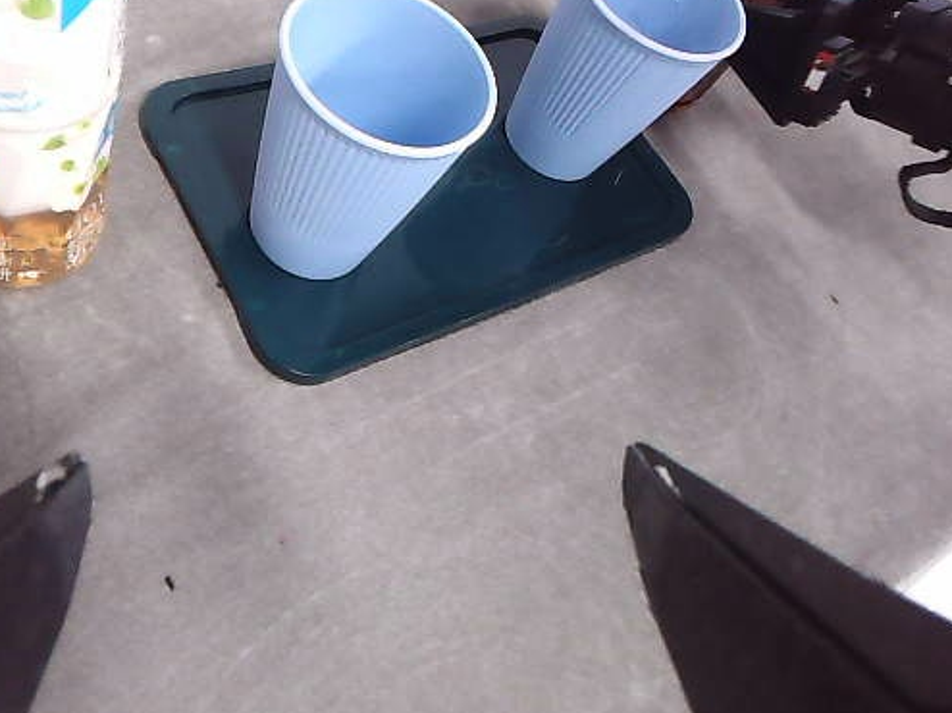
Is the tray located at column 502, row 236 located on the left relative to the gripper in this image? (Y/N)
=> N.
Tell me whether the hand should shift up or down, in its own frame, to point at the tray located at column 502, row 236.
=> Down.
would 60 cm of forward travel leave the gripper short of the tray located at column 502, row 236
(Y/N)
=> N.
